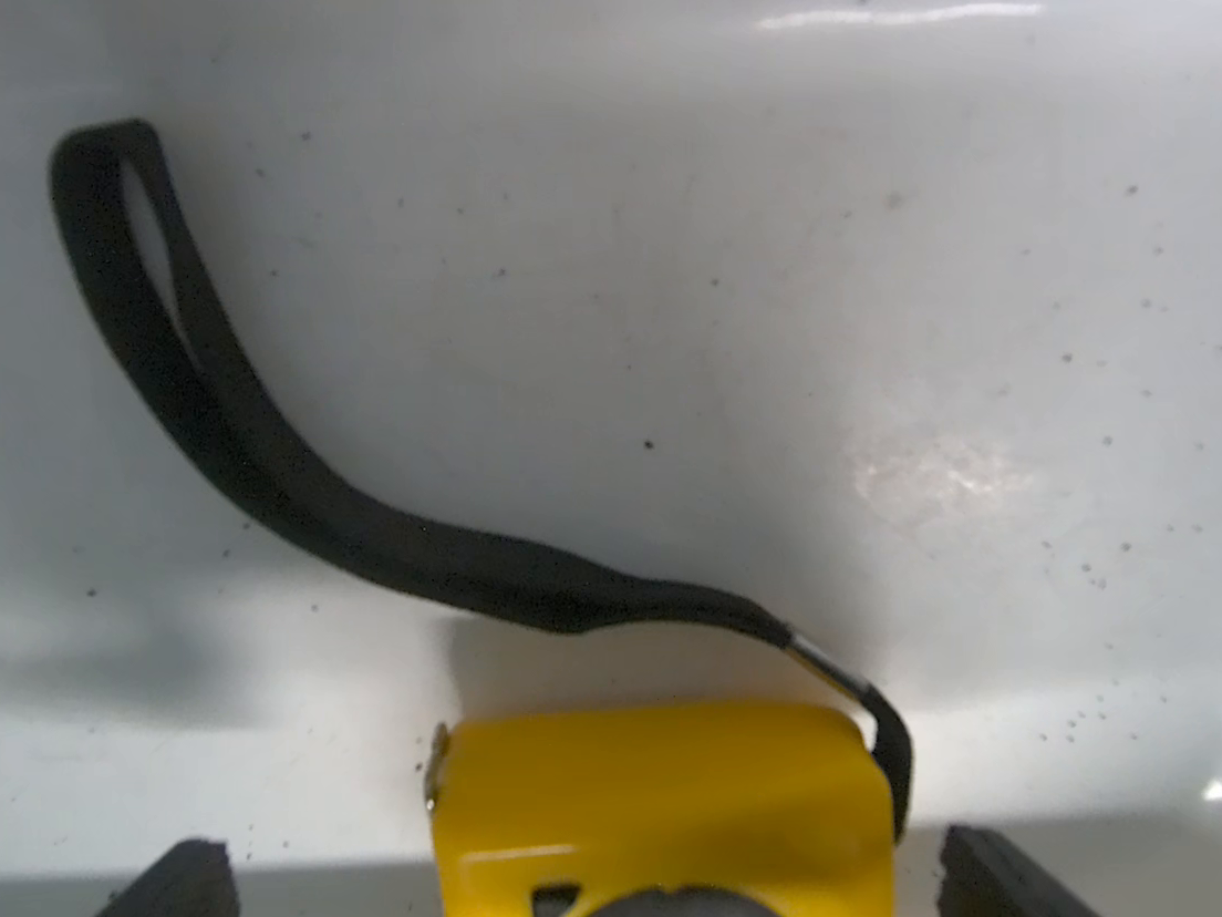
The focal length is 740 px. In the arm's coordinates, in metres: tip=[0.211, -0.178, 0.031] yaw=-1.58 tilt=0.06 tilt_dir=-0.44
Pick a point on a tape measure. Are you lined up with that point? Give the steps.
Tape measure: pixel (662, 849)
Going straight down, the gripper lands at: (583, 846)
Gap right in the image ≈ 0.009 m
Gap up in the image ≈ 0.004 m
Image right, in the arm's axes = (cos(yaw), sin(yaw)) = (cos(-1.58), sin(-1.58)) = (-0.009, -1.000)
Image up, in the arm's axes = (-sin(yaw), cos(yaw)) = (1.000, -0.009)
Move = gap right * image right + gap up * image up = 0.009 * (-0.009, -1.000) + 0.004 * (1.000, -0.009) = (0.004, -0.009) m
New position = tip + move = (0.211, -0.178) + (0.004, -0.009) = (0.215, -0.187) m
Distance to move = sqrt(0.004^2 + (-0.009)^2) = 0.010 m
Lined up (within 0.02 m)? 0.010 < 0.02, so yes
